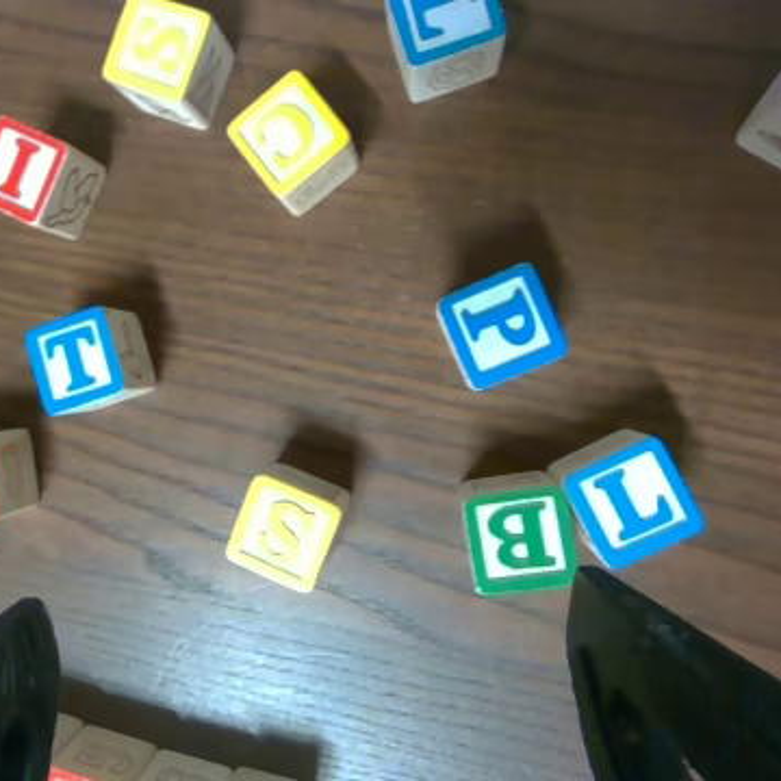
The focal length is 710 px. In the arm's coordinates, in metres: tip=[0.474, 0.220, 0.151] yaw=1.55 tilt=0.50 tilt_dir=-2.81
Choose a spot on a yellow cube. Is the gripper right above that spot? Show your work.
Yellow cube: at (293, 502)
Going straight down, the gripper lands at: (373, 504)
Gap right in the picture ≈ -0.022 m
Gap up in the picture ≈ 0.004 m
Picture right, in the arm's axes = (cos(yaw), sin(yaw)) = (cos(1.55), sin(1.55)) = (0.021, 1.000)
Picture up, in the arm's axes = (-sin(yaw), cos(yaw)) = (-1.000, 0.021)
Move = gap right × picture right + gap up × picture up = -0.022 × (0.021, 1.000) + 0.004 × (-1.000, 0.021) = (-0.004, -0.022) m
Target = tip + move = (0.474, 0.220) + (-0.004, -0.022) = (0.470, 0.198) m
Distance to move = √((-0.004)² + (-0.022)²) = 0.022 m
Lined up (within 0.02 m)? 0.022 ≥ 0.02, so no
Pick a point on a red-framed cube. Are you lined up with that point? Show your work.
Red-framed cube: at (40, 181)
Going straight down, the gripper lands at: (373, 504)
Gap right in the picture ≈ -0.109 m
Gap up in the picture ≈ 0.109 m
Picture right, in the arm's axes = (cos(yaw), sin(yaw)) = (cos(1.55), sin(1.55)) = (0.021, 1.000)
Picture up, in the arm's axes = (-sin(yaw), cos(yaw)) = (-1.000, 0.021)
Move = gap right × picture right + gap up × picture up = -0.109 × (0.021, 1.000) + 0.109 × (-1.000, 0.021) = (-0.111, -0.107) m
Target = tip + move = (0.474, 0.220) + (-0.111, -0.107) = (0.363, 0.113) m
Distance to move = √((-0.111)² + (-0.107)²) = 0.154 m
Lined up (within 0.02 m)? 0.154 ≥ 0.02, so no
